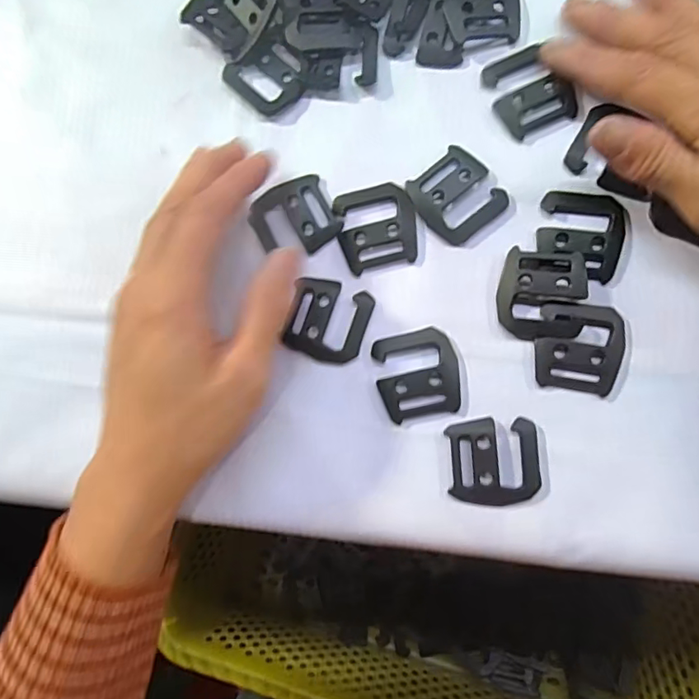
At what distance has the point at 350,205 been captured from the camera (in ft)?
0.800

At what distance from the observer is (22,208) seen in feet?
0.879

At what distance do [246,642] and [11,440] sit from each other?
0.220 meters

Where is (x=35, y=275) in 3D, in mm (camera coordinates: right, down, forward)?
(-160, -38, 263)

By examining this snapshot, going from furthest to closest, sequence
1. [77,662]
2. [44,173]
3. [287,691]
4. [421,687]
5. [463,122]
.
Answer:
[421,687]
[287,691]
[44,173]
[463,122]
[77,662]

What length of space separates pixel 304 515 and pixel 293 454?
2.8 centimetres

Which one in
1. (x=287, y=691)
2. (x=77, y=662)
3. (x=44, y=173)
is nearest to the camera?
(x=77, y=662)

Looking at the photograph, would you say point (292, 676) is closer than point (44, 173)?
No

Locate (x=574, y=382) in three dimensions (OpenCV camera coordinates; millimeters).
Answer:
(99, 15, 226)

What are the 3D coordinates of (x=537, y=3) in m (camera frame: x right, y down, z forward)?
(0.089, -0.164, 0.244)

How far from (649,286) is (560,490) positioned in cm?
9.7

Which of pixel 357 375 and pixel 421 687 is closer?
pixel 357 375

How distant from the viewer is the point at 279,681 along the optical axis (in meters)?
0.330

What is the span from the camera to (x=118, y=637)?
208 mm

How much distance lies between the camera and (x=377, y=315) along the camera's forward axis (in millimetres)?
238

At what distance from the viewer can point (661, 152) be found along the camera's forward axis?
20.0cm

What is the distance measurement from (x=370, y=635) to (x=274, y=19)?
41.6 cm

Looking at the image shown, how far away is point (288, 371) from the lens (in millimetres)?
240

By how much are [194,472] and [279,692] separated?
20.9 centimetres

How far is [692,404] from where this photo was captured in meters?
0.221

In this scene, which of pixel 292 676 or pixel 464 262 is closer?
pixel 464 262

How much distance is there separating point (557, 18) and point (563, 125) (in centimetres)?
5.1

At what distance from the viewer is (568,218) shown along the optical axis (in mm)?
235
